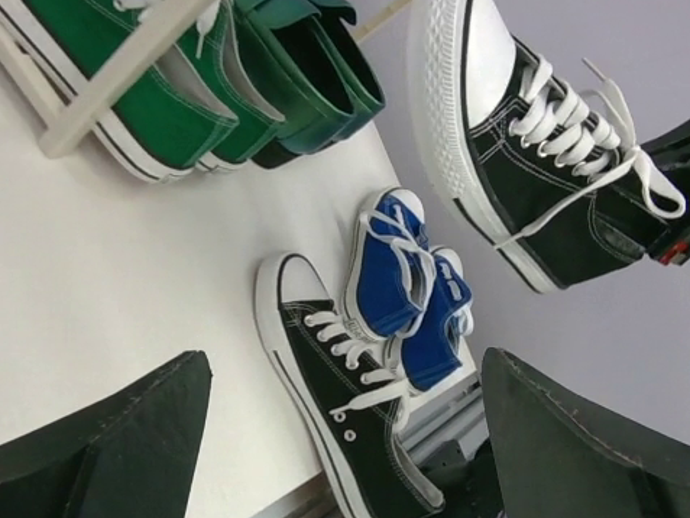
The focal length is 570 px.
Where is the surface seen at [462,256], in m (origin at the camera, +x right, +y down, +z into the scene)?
(0.173, -0.002, 0.838)

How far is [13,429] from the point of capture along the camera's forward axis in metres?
0.30

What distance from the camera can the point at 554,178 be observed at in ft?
1.08

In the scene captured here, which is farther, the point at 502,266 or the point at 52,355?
the point at 502,266

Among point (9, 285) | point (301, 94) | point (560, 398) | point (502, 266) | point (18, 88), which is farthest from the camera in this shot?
point (502, 266)

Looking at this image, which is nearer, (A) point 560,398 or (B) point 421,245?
(A) point 560,398

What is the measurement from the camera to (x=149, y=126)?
0.38 metres

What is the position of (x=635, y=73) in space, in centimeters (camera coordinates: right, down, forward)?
(35.4, -22.6, 69.8)

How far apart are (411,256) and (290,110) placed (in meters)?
0.20

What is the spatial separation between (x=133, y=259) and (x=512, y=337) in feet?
1.89

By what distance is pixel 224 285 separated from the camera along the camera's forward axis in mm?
473

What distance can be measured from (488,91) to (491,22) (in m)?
0.03

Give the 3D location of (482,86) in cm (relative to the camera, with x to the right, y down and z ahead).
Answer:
(6.7, -8.4, 28.2)

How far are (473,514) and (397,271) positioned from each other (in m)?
0.24

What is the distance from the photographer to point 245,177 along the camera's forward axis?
55.2cm

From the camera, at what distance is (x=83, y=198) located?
398mm

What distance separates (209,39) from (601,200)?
0.30 metres

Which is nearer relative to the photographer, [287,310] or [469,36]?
[469,36]

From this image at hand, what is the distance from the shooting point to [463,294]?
648 mm

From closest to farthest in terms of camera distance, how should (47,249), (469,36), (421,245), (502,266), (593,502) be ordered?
(593,502)
(469,36)
(47,249)
(421,245)
(502,266)

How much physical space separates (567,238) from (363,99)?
298mm

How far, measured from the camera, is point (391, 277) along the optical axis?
1.892 ft

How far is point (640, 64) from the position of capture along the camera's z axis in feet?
2.28
